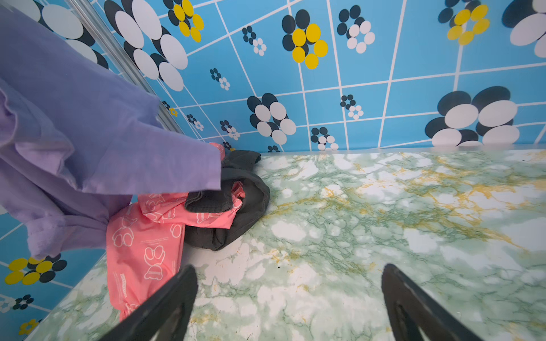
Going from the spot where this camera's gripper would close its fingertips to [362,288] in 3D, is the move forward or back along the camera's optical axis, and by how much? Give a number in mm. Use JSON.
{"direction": "forward", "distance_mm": 200}

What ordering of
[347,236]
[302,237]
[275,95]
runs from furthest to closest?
1. [275,95]
2. [302,237]
3. [347,236]

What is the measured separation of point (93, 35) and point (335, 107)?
2.582 ft

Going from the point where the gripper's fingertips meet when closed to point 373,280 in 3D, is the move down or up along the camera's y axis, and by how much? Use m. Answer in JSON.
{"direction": "down", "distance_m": 0.118}

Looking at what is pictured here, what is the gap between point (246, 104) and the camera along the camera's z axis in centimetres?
61.2

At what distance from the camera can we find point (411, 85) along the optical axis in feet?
1.36

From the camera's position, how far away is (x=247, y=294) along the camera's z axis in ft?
1.12

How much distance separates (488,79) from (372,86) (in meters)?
0.20

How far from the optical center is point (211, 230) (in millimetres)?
425

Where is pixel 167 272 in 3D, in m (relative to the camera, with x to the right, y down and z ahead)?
(-0.232, 0.194, 0.369)

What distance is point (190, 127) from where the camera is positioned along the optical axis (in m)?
0.79

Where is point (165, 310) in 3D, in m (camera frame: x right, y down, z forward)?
(-0.049, 0.055, 0.076)

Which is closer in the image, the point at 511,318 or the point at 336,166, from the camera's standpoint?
the point at 511,318

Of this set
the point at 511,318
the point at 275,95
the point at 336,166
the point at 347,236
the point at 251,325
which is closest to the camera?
the point at 511,318

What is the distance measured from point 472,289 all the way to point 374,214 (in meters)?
0.16

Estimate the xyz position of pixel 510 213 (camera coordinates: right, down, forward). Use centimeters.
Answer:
(35.6, 7.2, 30.2)

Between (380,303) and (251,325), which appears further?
(251,325)

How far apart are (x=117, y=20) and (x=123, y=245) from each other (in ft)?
2.09

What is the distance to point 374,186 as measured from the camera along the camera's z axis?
0.42m

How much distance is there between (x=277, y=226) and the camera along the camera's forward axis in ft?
1.40

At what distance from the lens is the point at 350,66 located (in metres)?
0.44

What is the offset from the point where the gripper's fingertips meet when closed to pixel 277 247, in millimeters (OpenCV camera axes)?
(-17, 108, 297)

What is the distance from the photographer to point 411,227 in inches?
13.21

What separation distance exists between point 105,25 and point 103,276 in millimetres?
708

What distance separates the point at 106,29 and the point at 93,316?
762mm

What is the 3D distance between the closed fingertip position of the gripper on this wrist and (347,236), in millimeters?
301

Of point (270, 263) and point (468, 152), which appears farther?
point (468, 152)
